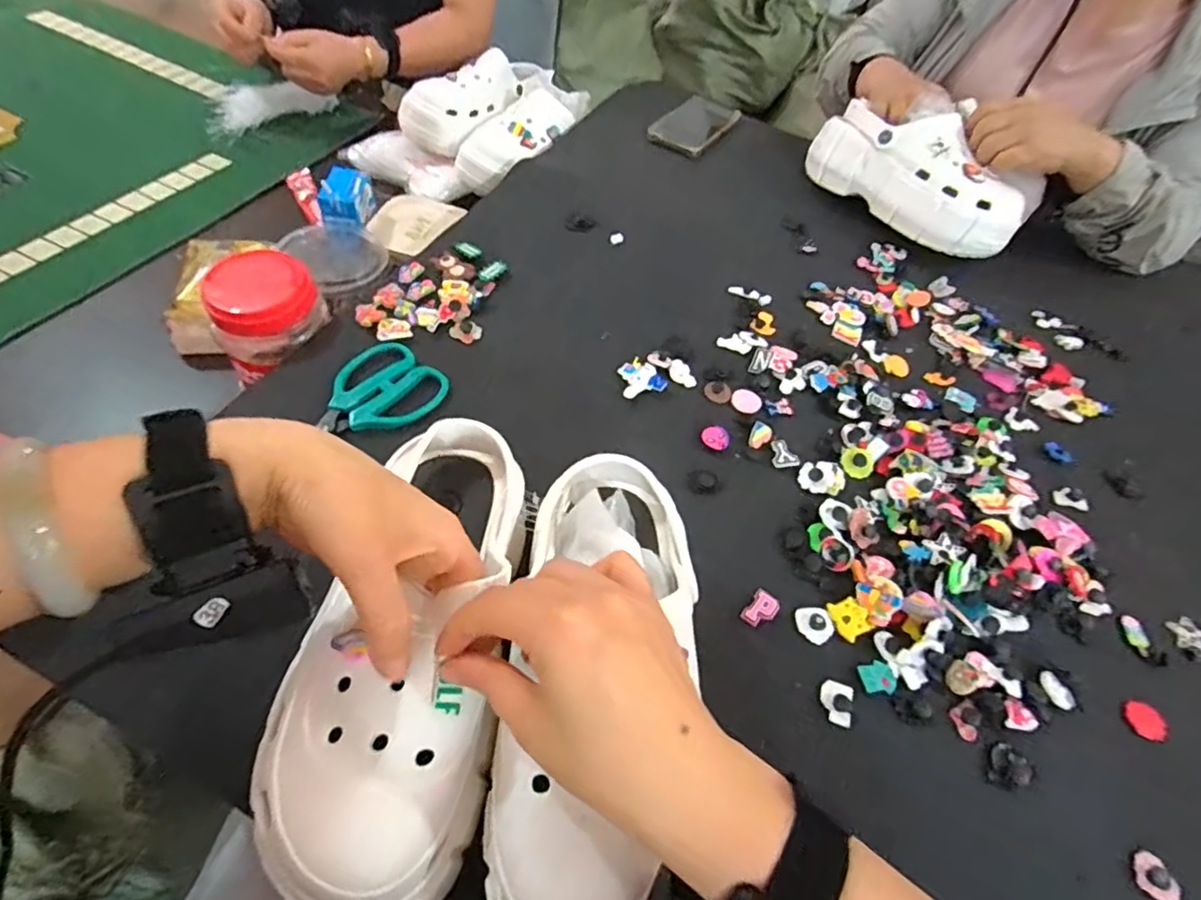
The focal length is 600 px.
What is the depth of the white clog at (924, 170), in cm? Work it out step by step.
Edges: (829, 118), (1018, 230)
Physical size ≈ 25.6 cm
Size in pixels = sqrt((1018 - 829)^2 + (230 - 118)^2) = 220 px
Depth = focal length * physical size / size in pixels = 600 * 25.6 / 220 = 69.8 cm
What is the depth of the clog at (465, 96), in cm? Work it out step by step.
Edges: (410, 140), (504, 53)
Physical size ≈ 18.4 cm
Size in pixels = sqrt((504 - 410)^2 + (140 - 53)^2) = 128 px
Depth = focal length * physical size / size in pixels = 600 * 18.4 / 128 = 86.2 cm
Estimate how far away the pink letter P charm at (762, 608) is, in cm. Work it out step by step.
Edges: (771, 595), (749, 625)
Physical size ≈ 2.7 cm
Size in pixels = sqrt((771 - 749)^2 + (625 - 595)^2) = 37 px
Depth = focal length * physical size / size in pixels = 600 * 2.7 / 37 = 43.8 cm
